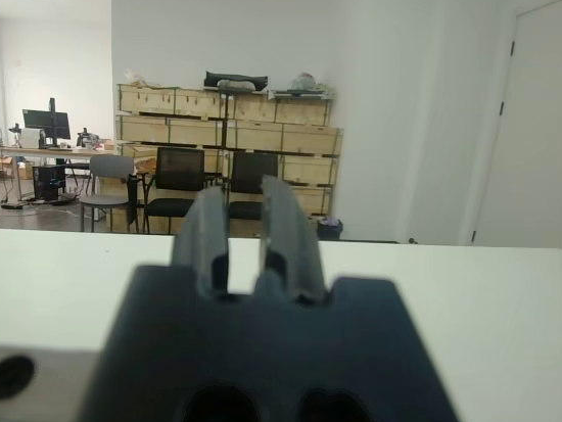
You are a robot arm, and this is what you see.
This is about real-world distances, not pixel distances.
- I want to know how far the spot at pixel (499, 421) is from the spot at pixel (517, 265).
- About 0.514 metres.
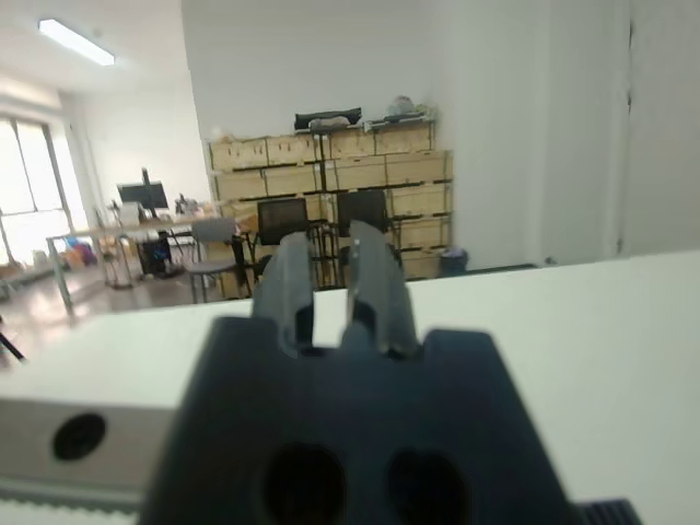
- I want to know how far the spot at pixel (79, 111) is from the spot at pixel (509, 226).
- About 5.713 metres.
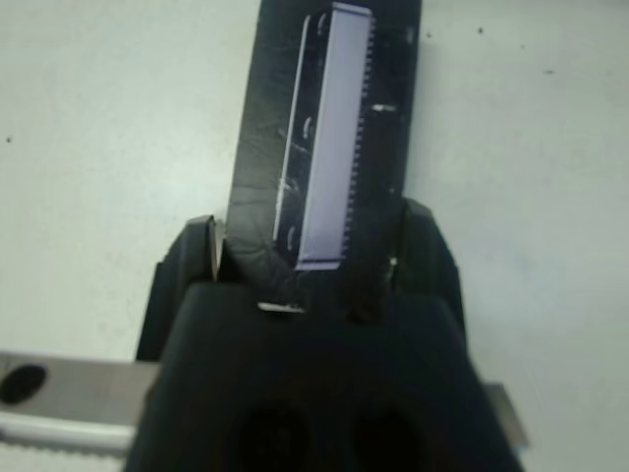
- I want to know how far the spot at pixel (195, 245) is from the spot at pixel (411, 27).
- About 0.103 metres.
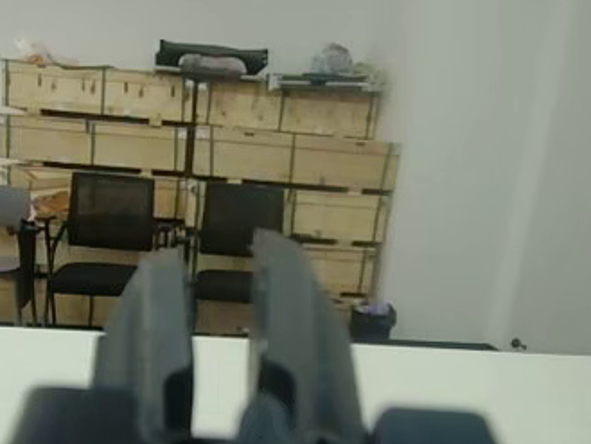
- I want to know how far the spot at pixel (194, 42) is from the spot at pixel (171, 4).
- About 0.222 metres.
